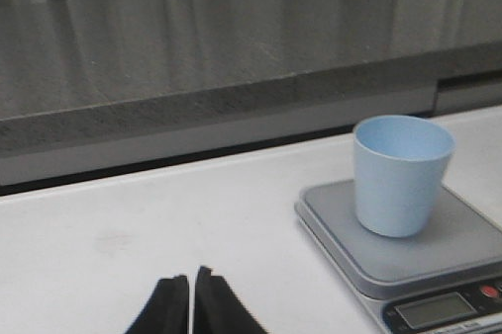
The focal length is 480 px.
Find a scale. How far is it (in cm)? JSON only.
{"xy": [430, 287], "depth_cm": 38.4}
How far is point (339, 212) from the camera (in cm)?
45.0
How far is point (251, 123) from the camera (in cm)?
62.4
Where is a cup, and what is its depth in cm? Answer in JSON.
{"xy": [386, 181], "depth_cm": 38.1}
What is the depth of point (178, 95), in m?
0.566
